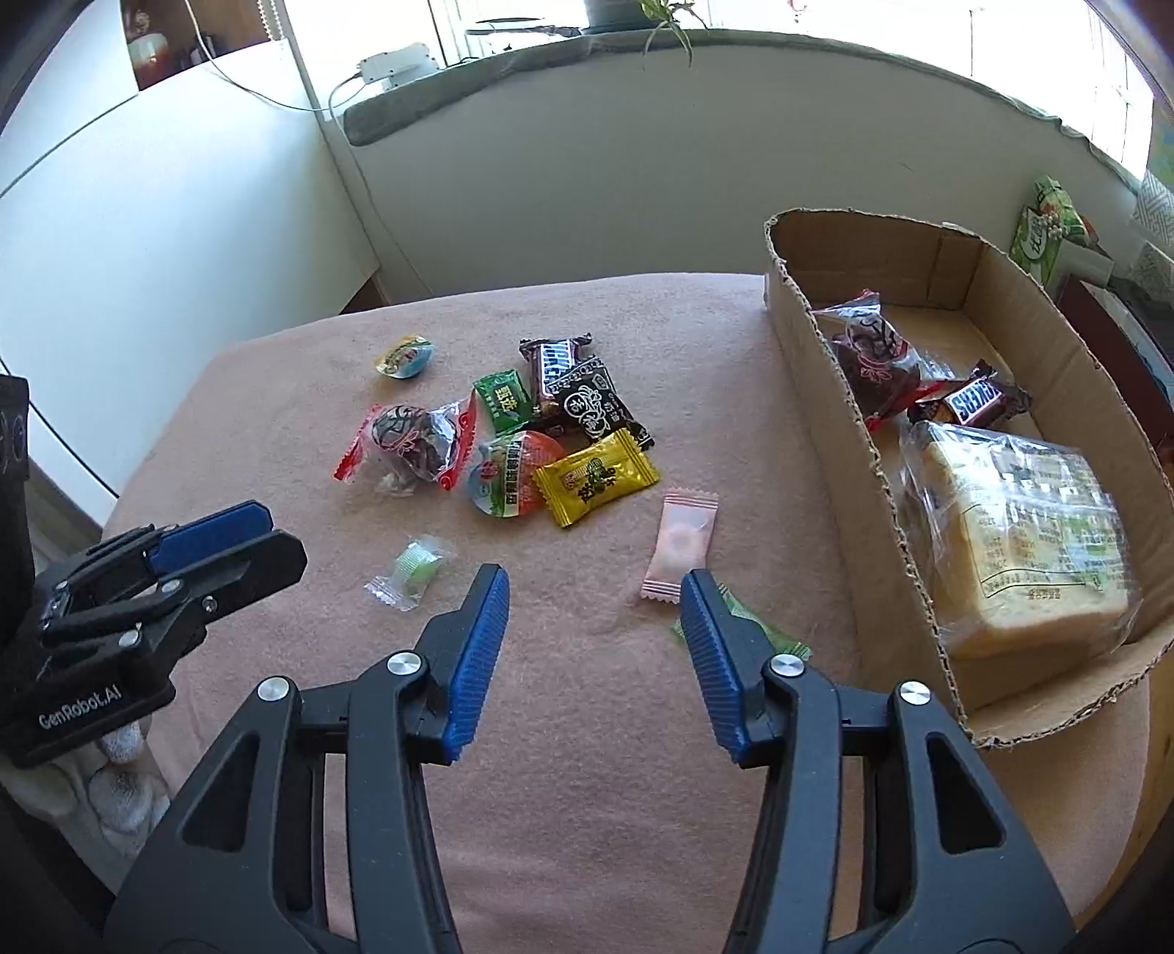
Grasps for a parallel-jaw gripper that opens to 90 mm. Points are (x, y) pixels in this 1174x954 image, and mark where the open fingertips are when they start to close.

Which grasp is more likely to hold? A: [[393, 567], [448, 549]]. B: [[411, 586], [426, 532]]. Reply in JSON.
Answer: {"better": "B", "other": "slips"}

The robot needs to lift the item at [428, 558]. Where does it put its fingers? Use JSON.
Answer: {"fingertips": [[413, 587], [426, 531]]}

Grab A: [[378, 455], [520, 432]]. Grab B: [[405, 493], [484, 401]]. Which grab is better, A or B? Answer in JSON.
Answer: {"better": "B", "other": "finger_hits_object"}

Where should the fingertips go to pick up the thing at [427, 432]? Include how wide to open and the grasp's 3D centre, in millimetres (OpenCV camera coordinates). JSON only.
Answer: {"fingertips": [[382, 506], [431, 401]], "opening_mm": 70, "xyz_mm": [-95, -7, 222]}

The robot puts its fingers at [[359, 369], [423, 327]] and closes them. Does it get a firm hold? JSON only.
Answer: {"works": false, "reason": "misses"}

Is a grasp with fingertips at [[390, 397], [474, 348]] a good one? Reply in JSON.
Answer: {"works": false, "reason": "slips"}

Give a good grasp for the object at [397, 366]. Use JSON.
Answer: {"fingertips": [[371, 389], [448, 341]]}

